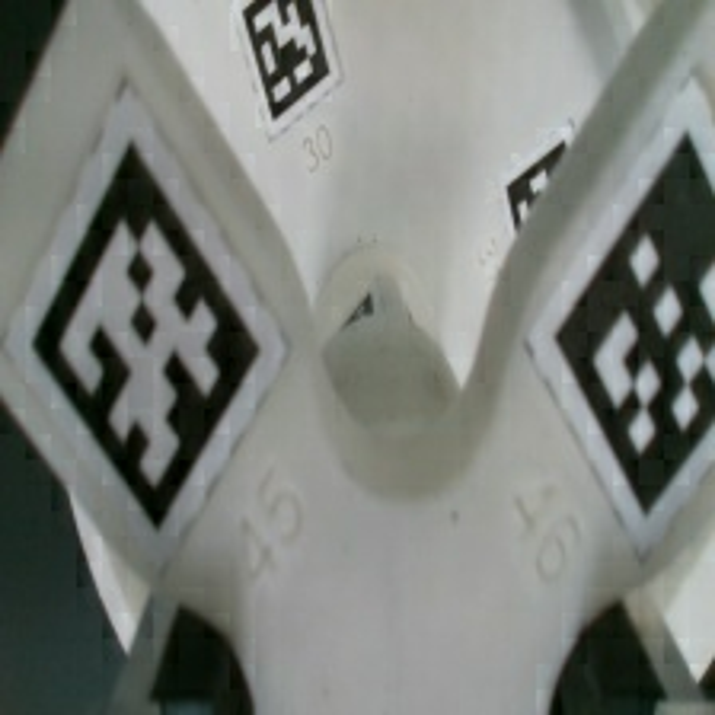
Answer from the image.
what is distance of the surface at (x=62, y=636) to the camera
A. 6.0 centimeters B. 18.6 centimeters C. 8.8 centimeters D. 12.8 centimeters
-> B. 18.6 centimeters
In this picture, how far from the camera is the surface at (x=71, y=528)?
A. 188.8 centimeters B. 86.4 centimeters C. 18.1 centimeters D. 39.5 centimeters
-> C. 18.1 centimeters
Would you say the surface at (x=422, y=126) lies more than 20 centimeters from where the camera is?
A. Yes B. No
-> B. No
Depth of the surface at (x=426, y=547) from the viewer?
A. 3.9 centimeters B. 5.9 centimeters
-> B. 5.9 centimeters
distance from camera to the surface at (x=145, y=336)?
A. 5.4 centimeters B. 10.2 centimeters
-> A. 5.4 centimeters
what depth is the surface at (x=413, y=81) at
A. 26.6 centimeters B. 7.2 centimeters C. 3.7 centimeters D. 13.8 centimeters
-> D. 13.8 centimeters
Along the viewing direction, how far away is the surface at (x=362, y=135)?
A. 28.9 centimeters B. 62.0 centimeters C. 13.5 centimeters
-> C. 13.5 centimeters
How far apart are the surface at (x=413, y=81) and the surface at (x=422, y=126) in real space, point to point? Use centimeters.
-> 0.9 centimeters.
